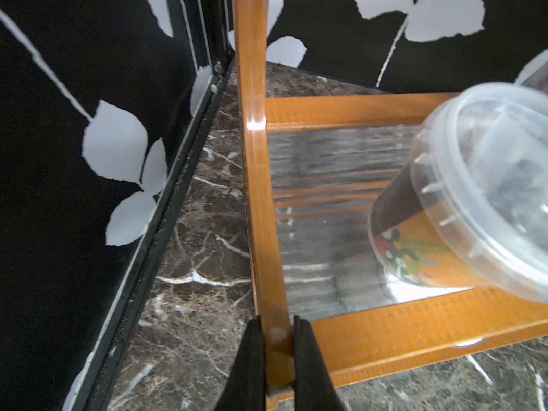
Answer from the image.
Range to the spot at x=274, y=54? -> 0.412 m
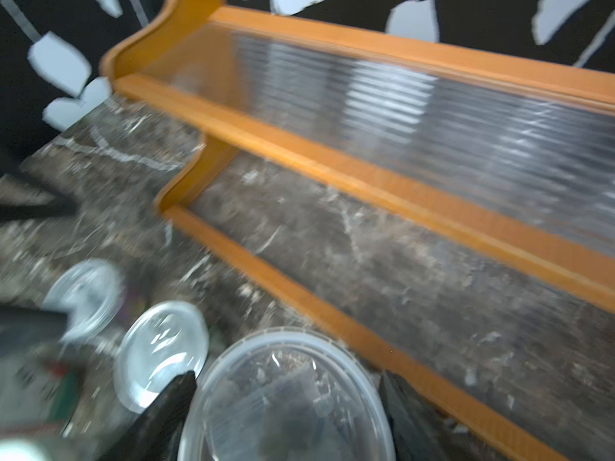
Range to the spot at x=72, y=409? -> 0.224 m
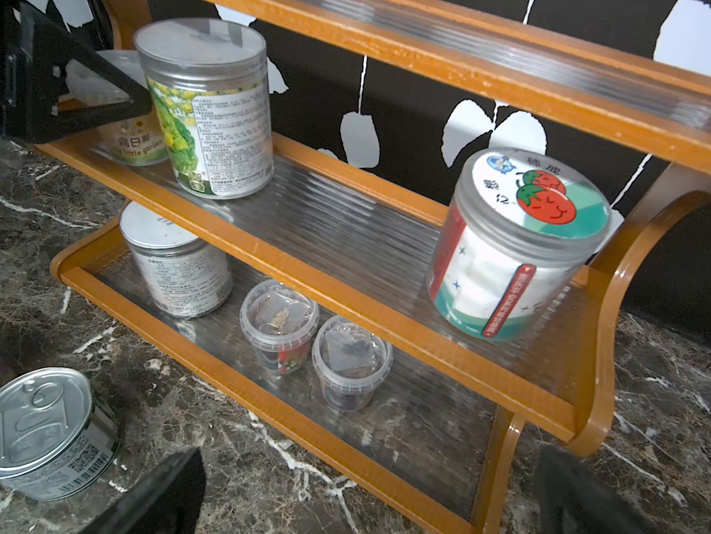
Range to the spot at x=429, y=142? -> 0.510 m
